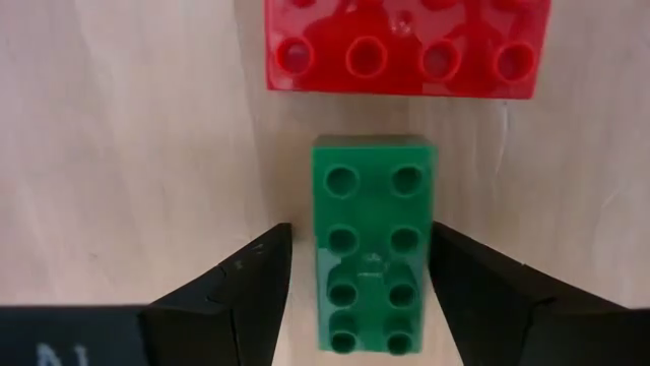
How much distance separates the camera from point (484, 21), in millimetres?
69

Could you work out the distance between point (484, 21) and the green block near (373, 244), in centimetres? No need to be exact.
6

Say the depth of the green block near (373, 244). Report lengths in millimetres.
87

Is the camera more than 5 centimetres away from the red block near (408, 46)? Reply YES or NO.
YES

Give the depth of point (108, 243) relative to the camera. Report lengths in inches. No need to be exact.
4

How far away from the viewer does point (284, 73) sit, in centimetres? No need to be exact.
7

